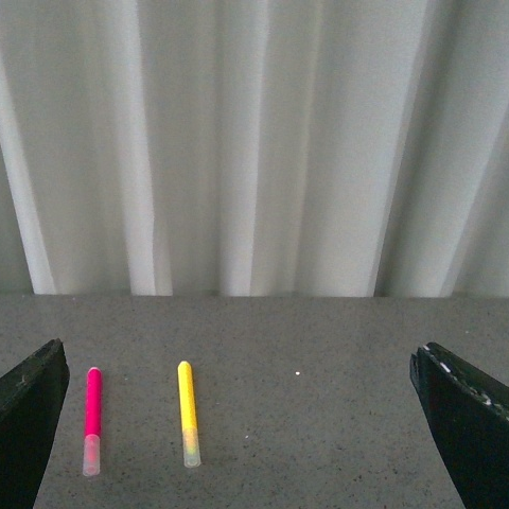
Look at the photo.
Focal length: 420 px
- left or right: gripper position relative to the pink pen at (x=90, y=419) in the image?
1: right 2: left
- 1
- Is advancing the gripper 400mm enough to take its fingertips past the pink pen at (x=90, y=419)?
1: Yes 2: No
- 1
